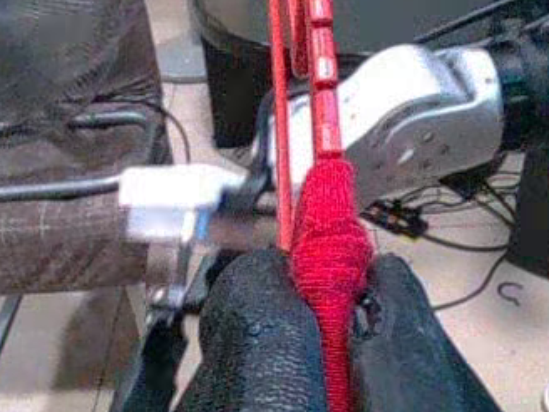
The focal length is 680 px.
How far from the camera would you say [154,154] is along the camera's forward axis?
1.078 metres

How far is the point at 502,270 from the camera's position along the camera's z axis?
126.8 cm

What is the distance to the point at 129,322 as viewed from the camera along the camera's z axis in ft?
4.474

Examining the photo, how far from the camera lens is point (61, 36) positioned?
0.942 m

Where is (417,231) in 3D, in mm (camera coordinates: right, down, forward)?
(284, 54, 1362)

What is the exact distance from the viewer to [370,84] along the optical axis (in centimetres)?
31.5

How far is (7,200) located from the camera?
102.0 centimetres

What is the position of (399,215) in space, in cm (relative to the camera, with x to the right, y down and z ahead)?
(25.1, 2.1, 137.8)

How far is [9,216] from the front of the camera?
0.998 metres

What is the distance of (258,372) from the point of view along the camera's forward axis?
0.211 ft

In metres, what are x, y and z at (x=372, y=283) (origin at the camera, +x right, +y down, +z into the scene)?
(0.012, 0.010, 0.084)

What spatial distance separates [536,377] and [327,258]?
1.123m

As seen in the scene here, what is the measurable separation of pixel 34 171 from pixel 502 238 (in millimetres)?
873

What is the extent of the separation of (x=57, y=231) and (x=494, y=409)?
3.239 feet

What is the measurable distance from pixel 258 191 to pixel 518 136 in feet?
0.418

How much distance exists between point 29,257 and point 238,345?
39.62 inches

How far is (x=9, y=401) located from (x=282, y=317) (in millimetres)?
1286

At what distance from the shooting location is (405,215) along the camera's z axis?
1.388 m
